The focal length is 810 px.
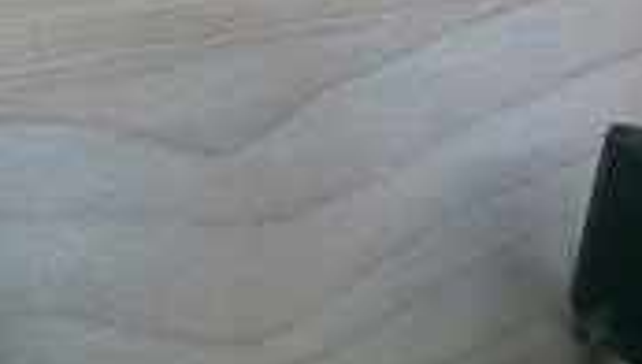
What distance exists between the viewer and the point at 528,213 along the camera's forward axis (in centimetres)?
11.8

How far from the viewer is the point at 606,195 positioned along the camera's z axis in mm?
94

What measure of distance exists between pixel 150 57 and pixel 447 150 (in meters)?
0.044

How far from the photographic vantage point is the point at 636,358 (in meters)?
0.092

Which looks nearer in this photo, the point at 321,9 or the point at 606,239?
the point at 606,239

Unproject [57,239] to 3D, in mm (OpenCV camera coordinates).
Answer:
(-35, 8, 103)

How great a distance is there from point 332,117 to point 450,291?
0.094 ft

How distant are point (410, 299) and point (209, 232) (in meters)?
0.027

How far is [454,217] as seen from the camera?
115 mm

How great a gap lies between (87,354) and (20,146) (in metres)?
0.030

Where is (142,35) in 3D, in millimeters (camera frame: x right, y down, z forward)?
(-27, -22, 117)

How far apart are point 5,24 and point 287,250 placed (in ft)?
0.175

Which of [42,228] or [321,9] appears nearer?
[42,228]

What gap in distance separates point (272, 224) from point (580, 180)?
1.73 inches

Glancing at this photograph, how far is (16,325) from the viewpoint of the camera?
0.098 metres

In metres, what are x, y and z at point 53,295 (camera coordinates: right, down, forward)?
(-0.034, 0.015, 0.100)

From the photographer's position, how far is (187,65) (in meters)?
0.116

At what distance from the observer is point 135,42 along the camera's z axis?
4.57 inches

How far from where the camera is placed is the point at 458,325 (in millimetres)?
110

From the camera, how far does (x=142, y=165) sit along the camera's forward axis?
0.109m
